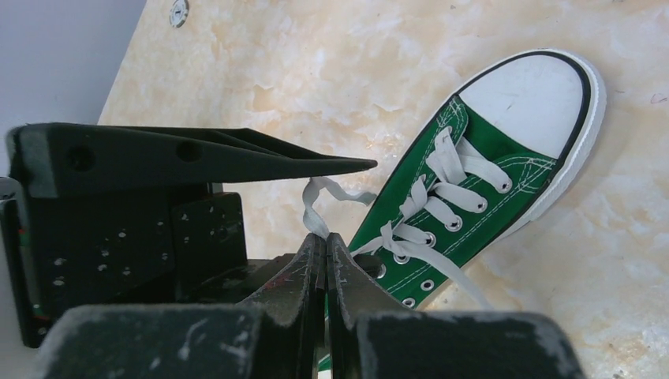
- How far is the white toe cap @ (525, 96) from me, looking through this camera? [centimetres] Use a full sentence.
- The white toe cap @ (525, 96) lies at roughly 18.9 centimetres from the camera.
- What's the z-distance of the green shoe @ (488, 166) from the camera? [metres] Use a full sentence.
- The estimated depth of the green shoe @ (488, 166) from the camera is 0.187 metres.
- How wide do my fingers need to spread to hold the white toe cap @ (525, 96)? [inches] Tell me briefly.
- Measured across, the white toe cap @ (525, 96) comes to 2.2 inches.
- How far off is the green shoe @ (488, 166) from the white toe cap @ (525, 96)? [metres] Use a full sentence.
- The vector from the white toe cap @ (525, 96) to the green shoe @ (488, 166) has a length of 0.045 metres.
